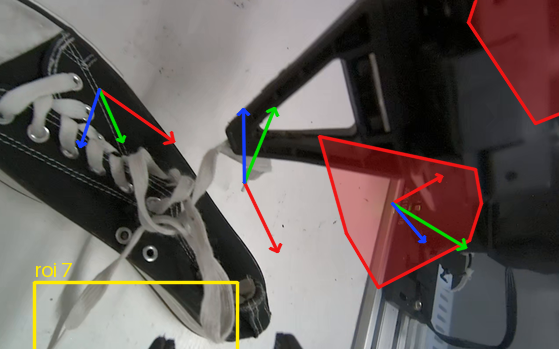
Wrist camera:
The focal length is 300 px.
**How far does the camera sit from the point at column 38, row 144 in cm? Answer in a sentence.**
Its depth is about 13.2 cm.

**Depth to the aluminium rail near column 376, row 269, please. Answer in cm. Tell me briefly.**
32.2 cm from the camera.

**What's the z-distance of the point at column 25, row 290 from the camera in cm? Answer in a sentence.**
I'd estimate 14.2 cm.

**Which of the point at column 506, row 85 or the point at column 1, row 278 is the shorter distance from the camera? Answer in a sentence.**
The point at column 506, row 85 is closer to the camera.

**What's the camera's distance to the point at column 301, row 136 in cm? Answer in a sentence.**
Its depth is about 14.9 cm.

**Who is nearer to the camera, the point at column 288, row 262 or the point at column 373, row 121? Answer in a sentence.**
That would be the point at column 373, row 121.

